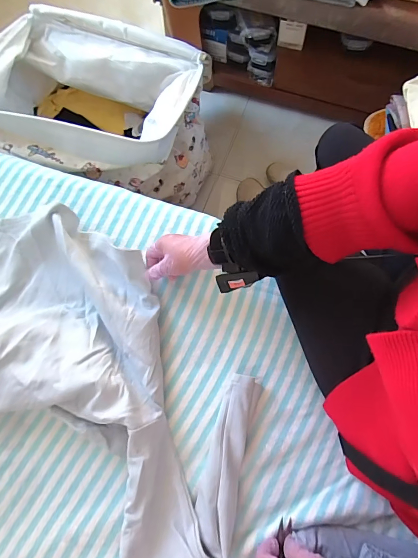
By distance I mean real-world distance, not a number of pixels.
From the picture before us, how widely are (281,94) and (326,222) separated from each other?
949mm

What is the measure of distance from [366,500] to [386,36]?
0.986 metres

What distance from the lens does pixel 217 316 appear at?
595mm

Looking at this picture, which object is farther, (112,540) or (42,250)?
(42,250)

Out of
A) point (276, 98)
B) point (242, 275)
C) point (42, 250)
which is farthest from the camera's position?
point (276, 98)

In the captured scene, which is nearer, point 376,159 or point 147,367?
point 376,159

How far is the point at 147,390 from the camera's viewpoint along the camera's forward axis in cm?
55.3

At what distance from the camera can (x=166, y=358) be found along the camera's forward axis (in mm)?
587

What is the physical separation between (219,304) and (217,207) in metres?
0.665

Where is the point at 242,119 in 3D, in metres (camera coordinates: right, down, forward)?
(0.128, -0.601, 1.153)

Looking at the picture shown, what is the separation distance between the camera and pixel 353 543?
1.656 feet

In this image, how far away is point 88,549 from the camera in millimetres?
545

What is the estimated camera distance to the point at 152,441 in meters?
0.531

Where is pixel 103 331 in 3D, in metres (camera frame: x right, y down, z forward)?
(-0.163, 0.077, 0.588)

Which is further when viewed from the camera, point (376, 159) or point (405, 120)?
point (405, 120)

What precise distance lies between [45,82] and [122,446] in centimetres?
107.9

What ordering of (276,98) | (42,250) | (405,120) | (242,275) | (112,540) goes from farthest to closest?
(276,98) → (405,120) → (42,250) → (112,540) → (242,275)

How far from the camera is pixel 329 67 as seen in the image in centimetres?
90.8

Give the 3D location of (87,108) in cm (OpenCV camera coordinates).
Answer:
(-36.5, -53.2, 101.1)

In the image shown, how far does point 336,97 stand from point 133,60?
0.655 m

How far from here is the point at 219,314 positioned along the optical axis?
595 mm

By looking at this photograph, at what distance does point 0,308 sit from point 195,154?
0.593 metres

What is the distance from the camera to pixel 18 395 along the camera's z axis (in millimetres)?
546
